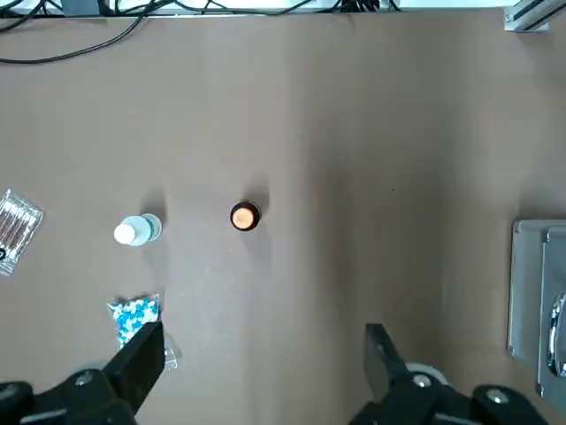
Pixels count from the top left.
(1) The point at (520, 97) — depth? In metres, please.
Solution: The camera is separated from the point at (520, 97) by 0.593 metres.
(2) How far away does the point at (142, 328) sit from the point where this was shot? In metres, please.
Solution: In camera coordinates, the point at (142, 328) has a depth of 0.132 metres.
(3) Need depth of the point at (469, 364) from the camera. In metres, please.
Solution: The camera sees the point at (469, 364) at a depth of 0.616 metres.
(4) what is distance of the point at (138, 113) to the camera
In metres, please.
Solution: The point at (138, 113) lies at roughly 0.575 metres from the camera.
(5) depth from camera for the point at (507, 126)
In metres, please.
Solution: The z-distance from the camera to the point at (507, 126) is 0.595 metres.
